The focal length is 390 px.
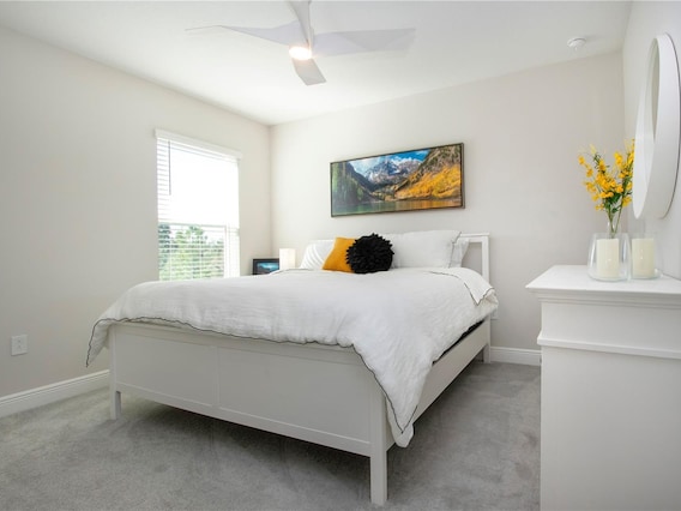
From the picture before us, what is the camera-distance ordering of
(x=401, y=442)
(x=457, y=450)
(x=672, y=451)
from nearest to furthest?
(x=672, y=451) → (x=401, y=442) → (x=457, y=450)

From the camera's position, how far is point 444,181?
11.1 ft

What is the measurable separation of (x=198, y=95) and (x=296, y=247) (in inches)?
68.7

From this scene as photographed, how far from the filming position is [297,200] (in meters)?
4.29

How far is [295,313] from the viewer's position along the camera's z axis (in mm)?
1595

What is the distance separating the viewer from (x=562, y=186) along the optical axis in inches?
115

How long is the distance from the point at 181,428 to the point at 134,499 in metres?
0.61

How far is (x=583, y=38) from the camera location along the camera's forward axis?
2601 mm

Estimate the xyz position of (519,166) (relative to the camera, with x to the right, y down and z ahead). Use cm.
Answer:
(146, -73, 310)

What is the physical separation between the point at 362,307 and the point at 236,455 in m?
0.97

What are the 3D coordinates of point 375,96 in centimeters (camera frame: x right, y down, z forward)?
(33, -148, 361)

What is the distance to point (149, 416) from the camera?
7.50 feet

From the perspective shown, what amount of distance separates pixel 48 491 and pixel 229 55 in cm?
273

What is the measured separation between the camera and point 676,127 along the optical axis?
1264 mm

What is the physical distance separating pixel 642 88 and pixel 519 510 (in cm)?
189

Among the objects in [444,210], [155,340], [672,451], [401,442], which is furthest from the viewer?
[444,210]

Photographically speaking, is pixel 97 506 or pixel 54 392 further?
pixel 54 392

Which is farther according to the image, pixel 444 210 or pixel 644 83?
pixel 444 210

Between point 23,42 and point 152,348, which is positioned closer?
point 152,348

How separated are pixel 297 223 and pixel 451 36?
2374mm

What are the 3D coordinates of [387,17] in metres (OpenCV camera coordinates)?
(0.29, -1.46, 2.37)

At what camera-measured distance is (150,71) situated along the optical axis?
309 centimetres

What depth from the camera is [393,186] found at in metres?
3.65
